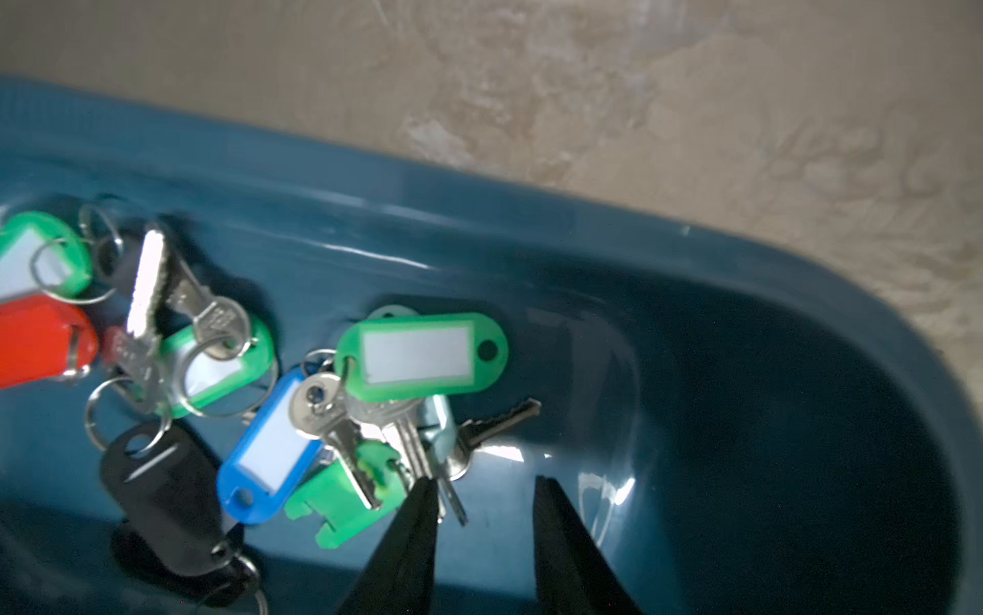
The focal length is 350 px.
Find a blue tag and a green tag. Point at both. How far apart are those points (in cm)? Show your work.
Blue tag: at (268, 464), depth: about 10.8 cm
Green tag: at (401, 357), depth: about 10.0 cm
Gap across the image: about 5.4 cm
Depth gap = 10.8 - 10.0 = 0.8 cm
Distance = sqrt(gap across the image^2 + depth gap^2) = sqrt(5.4^2 + 0.8^2) = 5.5 cm
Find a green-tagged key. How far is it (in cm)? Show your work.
Position in the image: (325, 496)
Edges: (329, 466), (370, 525)
Size in the image = sqrt((370 - 329)^2 + (525 - 466)^2) = 72 px
Physical size: about 2.3 cm
Distance from the camera = focal length * physical size / size in the image = 350 * 2.3 / 72 = 11.2 cm
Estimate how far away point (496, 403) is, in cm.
11.2
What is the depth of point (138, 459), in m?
0.11
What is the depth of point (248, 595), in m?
0.12
